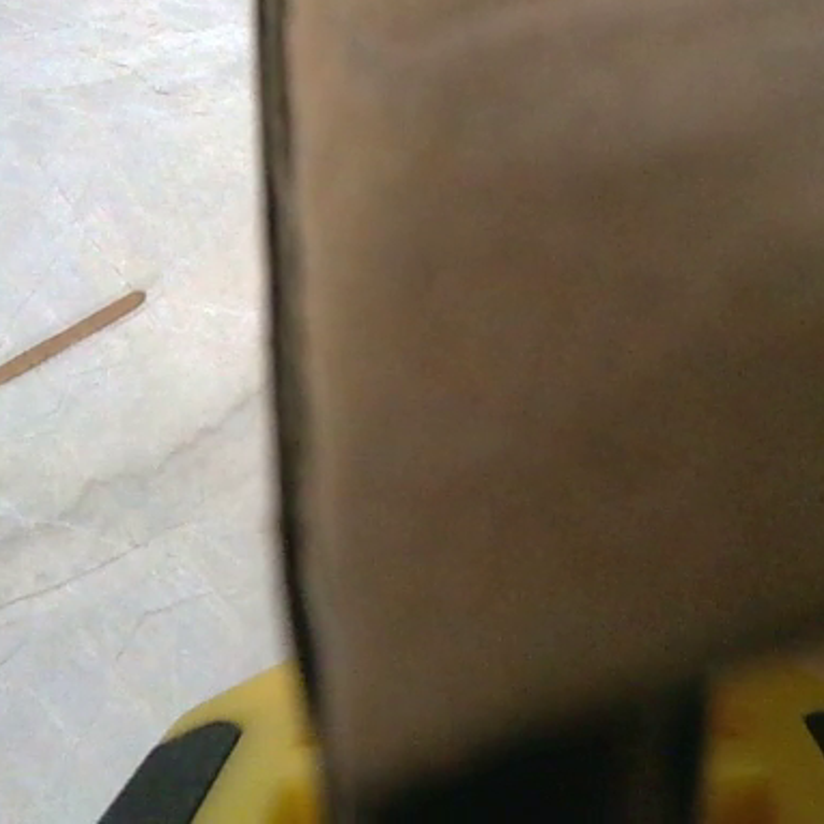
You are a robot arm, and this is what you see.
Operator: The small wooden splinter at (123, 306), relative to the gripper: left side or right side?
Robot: Left
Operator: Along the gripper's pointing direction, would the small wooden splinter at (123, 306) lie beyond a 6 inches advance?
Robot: No
